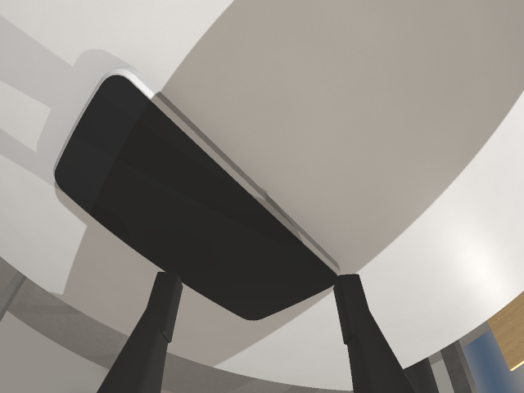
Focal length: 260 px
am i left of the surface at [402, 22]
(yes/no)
yes
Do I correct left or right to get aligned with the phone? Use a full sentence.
In this image, the phone sits on the gripper's left.
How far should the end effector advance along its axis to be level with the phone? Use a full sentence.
The gripper's remaining advance to be level with the phone is 15 mm.
